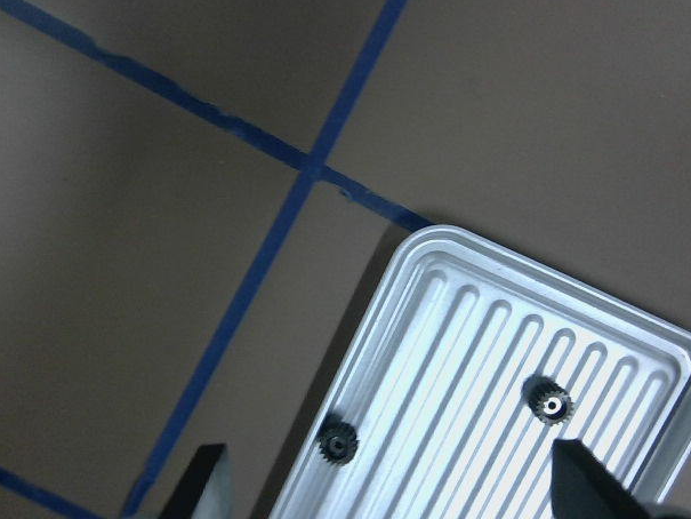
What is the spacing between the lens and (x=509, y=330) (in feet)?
0.970

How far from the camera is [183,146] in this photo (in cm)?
28.7

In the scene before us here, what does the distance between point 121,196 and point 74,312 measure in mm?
71

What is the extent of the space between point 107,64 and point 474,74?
0.637ft

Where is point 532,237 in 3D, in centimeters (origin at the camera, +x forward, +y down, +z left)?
(29.2, -1.2, -10.3)

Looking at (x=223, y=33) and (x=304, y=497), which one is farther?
(x=304, y=497)

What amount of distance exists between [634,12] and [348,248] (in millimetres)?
196

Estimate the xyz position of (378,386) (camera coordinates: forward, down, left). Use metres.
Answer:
(0.299, 0.072, -0.019)

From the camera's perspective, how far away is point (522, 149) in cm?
28.7

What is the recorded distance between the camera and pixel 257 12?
10.98 inches

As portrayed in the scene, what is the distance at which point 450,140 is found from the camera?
0.286m

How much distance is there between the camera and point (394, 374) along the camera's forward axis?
29.8 centimetres

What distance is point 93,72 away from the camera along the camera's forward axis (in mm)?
282

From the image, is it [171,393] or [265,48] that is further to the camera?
[171,393]

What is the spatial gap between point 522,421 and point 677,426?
90 millimetres

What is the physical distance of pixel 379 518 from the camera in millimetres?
308

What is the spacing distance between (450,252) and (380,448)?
0.119 m

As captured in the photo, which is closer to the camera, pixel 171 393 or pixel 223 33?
pixel 223 33

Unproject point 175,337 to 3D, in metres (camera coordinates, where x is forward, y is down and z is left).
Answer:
(0.299, 0.044, 0.096)

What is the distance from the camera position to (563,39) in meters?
0.281

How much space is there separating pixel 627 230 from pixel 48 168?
0.318 metres
